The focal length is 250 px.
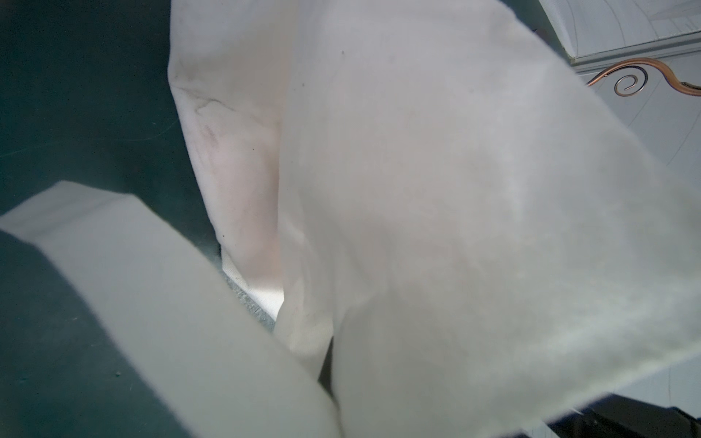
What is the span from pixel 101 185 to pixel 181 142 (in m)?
0.056

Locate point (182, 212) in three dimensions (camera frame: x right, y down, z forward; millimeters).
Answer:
(-133, 0, 197)

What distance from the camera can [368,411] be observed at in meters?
0.063

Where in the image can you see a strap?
(151, 288)

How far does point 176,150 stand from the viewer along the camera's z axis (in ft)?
0.616

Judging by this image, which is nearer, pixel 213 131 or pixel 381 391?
pixel 381 391

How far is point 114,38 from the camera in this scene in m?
0.158

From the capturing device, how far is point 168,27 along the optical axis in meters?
0.171

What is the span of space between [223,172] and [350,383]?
0.606ft

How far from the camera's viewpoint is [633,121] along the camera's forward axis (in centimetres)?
57.3

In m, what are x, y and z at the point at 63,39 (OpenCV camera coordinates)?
(-0.171, -0.098, 0.147)

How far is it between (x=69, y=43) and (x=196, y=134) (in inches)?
3.05

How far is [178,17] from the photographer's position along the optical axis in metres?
0.171

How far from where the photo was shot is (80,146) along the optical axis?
0.522ft

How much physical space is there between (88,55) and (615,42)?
0.928 m

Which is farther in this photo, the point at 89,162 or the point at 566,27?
the point at 566,27

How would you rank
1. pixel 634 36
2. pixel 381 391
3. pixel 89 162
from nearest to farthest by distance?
pixel 381 391, pixel 89 162, pixel 634 36

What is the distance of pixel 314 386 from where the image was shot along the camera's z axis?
0.064 m
